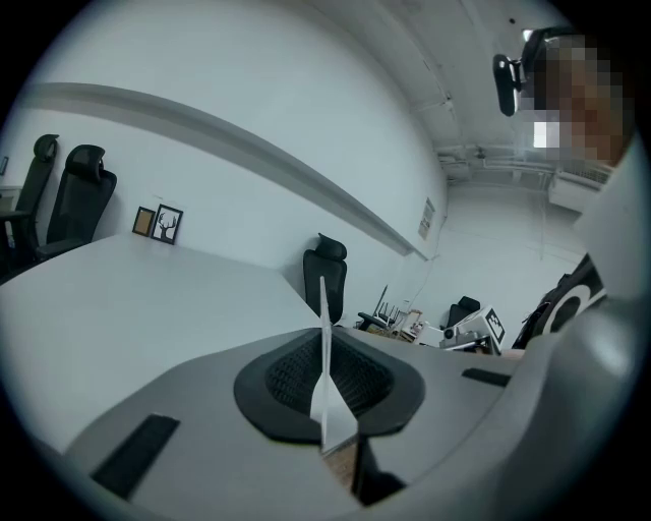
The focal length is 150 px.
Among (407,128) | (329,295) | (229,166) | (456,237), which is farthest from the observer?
(456,237)

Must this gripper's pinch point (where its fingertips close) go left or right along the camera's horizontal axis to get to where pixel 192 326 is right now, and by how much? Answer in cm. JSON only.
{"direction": "left", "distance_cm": 32.8}

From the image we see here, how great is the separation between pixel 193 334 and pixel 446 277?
2857mm

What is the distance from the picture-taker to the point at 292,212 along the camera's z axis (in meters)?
1.033

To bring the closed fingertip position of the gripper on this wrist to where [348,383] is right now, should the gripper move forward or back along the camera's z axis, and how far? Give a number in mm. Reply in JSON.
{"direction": "back", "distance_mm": 36}

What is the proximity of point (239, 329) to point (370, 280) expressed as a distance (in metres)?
1.569

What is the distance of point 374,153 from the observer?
1.110 metres

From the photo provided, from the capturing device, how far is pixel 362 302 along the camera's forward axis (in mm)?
1760

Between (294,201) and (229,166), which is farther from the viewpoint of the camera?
(294,201)

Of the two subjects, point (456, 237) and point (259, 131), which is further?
point (456, 237)

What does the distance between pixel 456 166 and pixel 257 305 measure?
310.8 centimetres

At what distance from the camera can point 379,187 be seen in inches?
48.36

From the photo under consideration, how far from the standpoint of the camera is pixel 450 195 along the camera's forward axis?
221.7 cm

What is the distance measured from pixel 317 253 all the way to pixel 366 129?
3.572ft

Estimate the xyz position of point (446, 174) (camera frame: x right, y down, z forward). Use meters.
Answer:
(2.146, -1.456, 2.077)

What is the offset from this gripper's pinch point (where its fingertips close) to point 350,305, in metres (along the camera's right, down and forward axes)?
(0.286, 0.490, 1.535)

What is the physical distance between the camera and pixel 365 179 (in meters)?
1.121

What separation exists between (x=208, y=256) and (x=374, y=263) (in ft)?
5.078

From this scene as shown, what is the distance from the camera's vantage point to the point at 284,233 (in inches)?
41.08

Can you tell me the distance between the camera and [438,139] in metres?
1.534

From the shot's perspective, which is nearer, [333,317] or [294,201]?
[294,201]

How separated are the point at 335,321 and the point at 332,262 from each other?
49.7 cm

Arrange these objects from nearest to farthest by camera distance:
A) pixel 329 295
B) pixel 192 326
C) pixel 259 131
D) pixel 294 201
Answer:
pixel 192 326
pixel 259 131
pixel 294 201
pixel 329 295

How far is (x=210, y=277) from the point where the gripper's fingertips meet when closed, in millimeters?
659

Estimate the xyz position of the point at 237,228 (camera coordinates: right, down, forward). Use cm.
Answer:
(-53.7, -17.8, 87.1)

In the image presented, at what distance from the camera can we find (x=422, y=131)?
1.454 metres

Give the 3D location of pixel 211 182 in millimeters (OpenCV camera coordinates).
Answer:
(-650, -430, 714)
